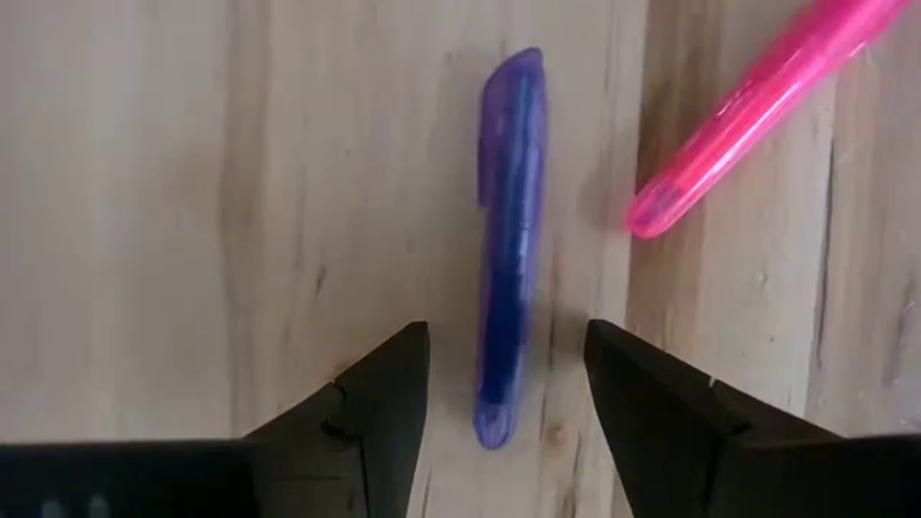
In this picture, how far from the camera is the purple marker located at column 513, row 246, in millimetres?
105 mm.
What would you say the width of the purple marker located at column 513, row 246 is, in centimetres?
About 1.2 cm.
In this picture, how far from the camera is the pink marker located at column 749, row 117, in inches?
Looks like 4.0 in.
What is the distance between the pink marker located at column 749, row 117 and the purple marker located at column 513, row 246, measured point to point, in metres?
Just about 0.058 m.
